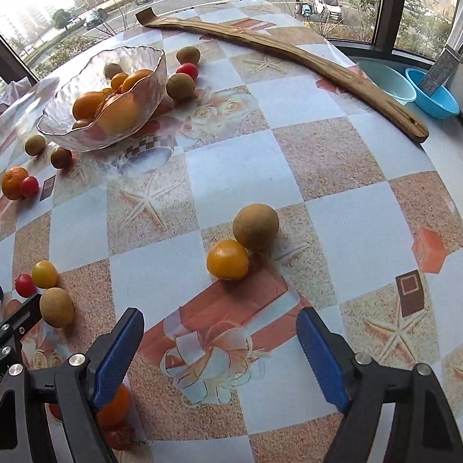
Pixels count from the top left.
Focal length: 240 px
estimated width of the yellow-orange fruit at column 228, row 263 (mm): 22
farther from viewpoint the brown round fruit at column 256, row 227 vs the long wooden board: long wooden board
the yellow-orange fruit at column 228, row 263 depth estimate (mm): 116
